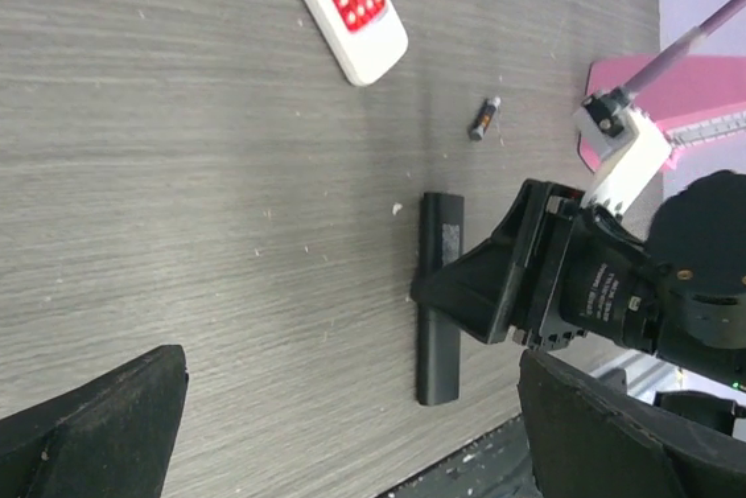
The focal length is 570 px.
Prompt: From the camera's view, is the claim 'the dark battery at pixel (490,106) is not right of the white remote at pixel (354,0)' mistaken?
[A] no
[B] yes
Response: B

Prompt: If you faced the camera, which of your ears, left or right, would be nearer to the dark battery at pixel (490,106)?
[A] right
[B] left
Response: B

